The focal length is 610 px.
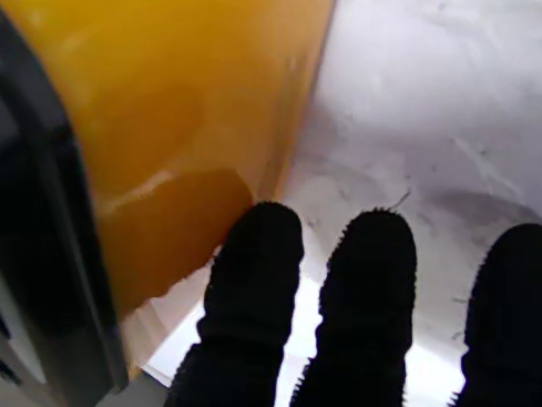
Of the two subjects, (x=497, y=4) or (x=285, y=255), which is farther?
(x=285, y=255)

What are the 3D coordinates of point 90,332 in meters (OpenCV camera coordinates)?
(-0.032, 0.023, 0.107)

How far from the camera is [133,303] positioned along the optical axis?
11.4 centimetres

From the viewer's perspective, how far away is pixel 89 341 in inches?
4.23

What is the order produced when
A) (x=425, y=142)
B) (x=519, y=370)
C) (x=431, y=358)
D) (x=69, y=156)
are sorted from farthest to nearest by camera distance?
(x=431, y=358)
(x=425, y=142)
(x=519, y=370)
(x=69, y=156)

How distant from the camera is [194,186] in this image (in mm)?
111

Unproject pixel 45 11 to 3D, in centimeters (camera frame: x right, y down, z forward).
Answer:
(-2.6, -2.2, 7.3)

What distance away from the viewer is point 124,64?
7.8 cm

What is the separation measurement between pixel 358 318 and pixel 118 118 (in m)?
0.061

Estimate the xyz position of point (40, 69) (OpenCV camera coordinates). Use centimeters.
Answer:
(-2.8, -1.6, 7.5)

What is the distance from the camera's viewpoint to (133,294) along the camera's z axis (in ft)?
0.368

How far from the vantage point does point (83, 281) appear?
0.319 feet

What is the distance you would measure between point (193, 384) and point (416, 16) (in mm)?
76

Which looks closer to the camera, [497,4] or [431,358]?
[497,4]

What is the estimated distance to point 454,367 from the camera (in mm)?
166

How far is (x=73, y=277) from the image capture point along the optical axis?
95 mm

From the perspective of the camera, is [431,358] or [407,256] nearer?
[407,256]

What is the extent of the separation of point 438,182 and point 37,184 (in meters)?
0.080

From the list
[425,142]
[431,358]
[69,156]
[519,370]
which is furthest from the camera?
[431,358]

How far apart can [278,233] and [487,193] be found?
0.139 feet

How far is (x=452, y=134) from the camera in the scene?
0.383ft

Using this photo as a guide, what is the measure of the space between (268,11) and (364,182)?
0.055m
